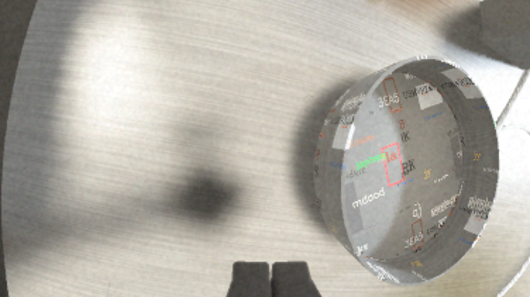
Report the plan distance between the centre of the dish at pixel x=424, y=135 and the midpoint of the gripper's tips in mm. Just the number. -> 101
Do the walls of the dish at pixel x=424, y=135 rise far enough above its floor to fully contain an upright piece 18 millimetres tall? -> Yes.
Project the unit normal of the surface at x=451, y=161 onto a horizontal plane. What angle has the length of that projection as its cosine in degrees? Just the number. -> 90
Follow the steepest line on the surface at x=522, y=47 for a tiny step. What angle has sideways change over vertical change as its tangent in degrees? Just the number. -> 0
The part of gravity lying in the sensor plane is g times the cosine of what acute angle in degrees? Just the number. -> 77
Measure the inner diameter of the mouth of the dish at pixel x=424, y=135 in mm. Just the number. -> 118
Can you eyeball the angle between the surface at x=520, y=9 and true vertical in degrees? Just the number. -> 0
